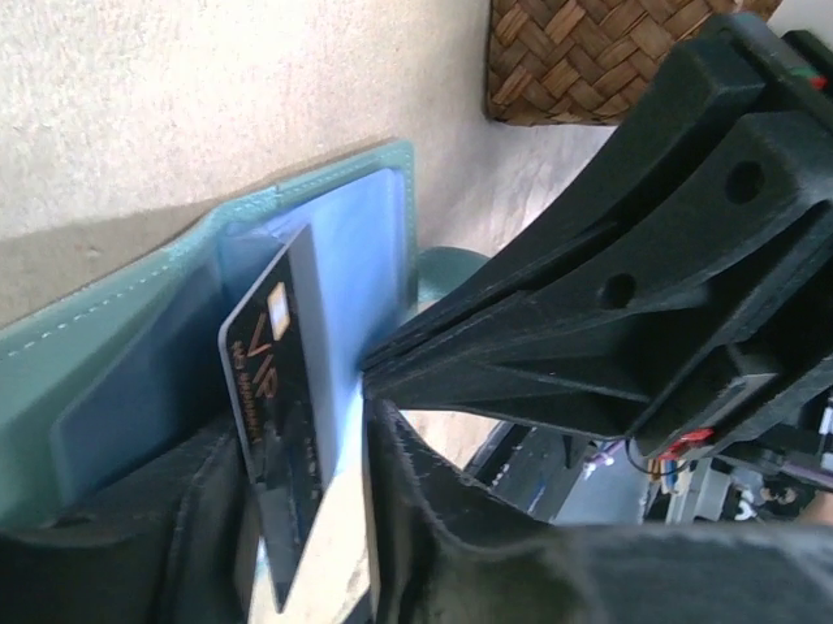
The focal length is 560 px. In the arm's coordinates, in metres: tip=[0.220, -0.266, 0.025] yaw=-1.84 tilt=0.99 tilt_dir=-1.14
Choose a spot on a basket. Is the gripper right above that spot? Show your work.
Basket: at (578, 51)
Going straight down, the gripper lands at: (313, 406)
Error right in the picture ≈ 0.114 m
Error up in the picture ≈ 0.100 m
Picture right, in the arm's axes = (cos(yaw), sin(yaw)) = (cos(-1.84), sin(-1.84)) = (-0.266, -0.964)
Picture up, in the arm's axes = (-sin(yaw), cos(yaw)) = (0.964, -0.266)
Move = error right × picture right + error up × picture up = 0.114 × (-0.266, -0.964) + 0.100 × (0.964, -0.266) = (0.066, -0.136) m
Goal = tip + move = (0.220, -0.266) + (0.066, -0.136) = (0.286, -0.402) m
Distance to move = √(0.066² + (-0.136)²) = 0.151 m
Lined up (within 0.02 m)? 0.151 ≥ 0.02, so no
